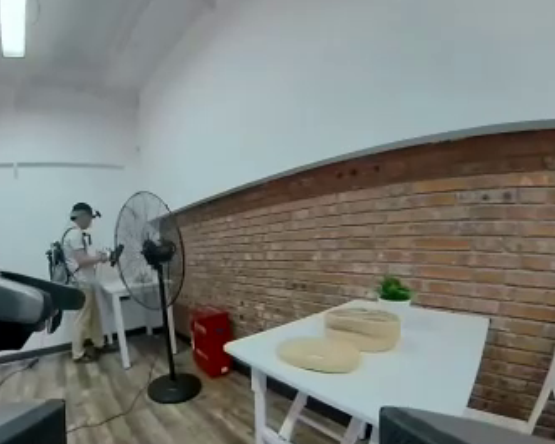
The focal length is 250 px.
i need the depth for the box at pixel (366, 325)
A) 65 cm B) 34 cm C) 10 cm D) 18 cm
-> A
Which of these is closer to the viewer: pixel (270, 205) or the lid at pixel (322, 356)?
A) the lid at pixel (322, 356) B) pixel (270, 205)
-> A
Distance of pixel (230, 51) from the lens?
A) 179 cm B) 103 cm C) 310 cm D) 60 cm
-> A
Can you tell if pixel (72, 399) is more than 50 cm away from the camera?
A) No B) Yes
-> B
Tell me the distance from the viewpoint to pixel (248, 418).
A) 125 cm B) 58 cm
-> A
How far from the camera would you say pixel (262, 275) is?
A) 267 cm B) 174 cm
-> B
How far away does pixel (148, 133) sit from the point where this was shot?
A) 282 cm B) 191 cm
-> A
